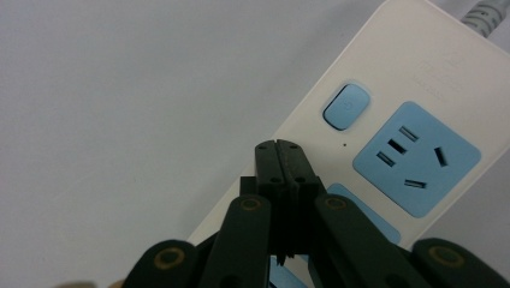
will need to grip the small blue switch button at (x=348, y=105), how wide is it
No need to be exact. Spell it out. -> One centimetre.
I need the length of the small blue switch button at (x=348, y=105). No need to be exact. Spell it out. -> Two centimetres.
